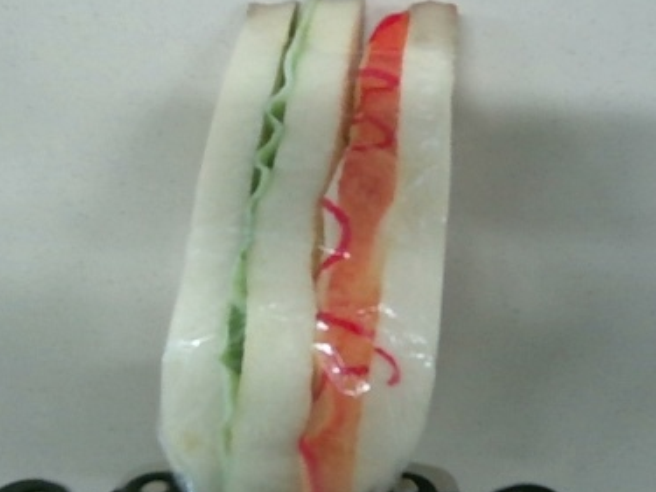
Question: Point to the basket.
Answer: not found

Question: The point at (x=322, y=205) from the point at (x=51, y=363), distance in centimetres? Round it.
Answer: 12

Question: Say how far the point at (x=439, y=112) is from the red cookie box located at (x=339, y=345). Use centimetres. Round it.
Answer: no red cookie box in view

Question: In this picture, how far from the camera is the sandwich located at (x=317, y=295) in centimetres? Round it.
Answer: 12

